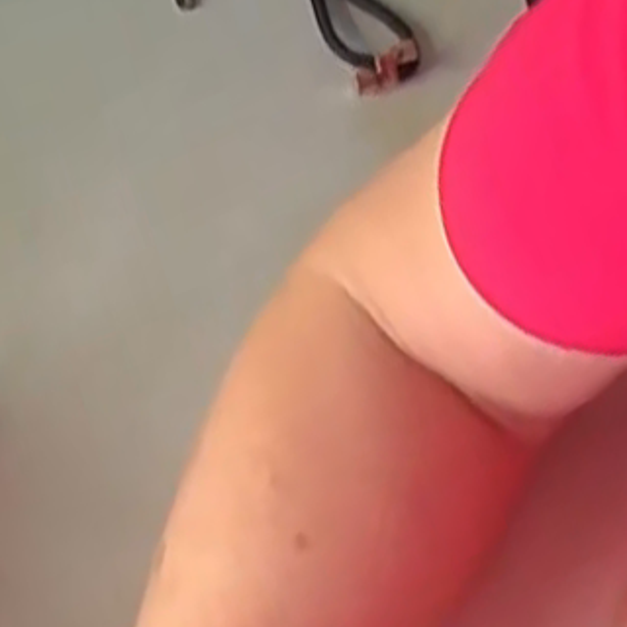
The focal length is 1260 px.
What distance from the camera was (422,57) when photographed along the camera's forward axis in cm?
54.7

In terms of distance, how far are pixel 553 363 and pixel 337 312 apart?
2.73 inches

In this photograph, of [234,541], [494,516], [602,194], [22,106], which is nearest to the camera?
[602,194]

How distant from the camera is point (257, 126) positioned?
537mm

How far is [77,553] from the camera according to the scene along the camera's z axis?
43.9cm

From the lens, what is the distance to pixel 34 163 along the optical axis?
1.945 feet

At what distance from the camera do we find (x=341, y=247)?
0.404 metres

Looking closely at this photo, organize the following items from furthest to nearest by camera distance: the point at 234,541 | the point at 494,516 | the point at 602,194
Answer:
the point at 494,516, the point at 234,541, the point at 602,194

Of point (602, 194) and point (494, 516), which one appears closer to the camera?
point (602, 194)

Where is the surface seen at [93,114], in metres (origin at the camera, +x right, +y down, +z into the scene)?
(-0.102, -0.091, 0.589)

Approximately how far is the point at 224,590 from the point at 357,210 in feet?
0.425

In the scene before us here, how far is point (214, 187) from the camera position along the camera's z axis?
522 millimetres

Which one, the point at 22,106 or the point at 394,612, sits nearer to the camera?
the point at 394,612

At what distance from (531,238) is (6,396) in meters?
0.225

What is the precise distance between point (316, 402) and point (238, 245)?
0.149 m

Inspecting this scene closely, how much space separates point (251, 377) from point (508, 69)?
11.8cm

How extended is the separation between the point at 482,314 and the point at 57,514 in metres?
0.171

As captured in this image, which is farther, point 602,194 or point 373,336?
point 373,336

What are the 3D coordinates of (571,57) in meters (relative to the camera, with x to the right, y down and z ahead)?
(0.063, -0.063, 0.317)

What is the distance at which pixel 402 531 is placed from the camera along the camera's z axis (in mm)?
392

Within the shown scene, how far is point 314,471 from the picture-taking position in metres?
0.378

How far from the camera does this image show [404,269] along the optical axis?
0.391m

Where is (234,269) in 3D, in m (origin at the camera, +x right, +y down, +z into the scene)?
(-0.032, -0.018, 0.514)
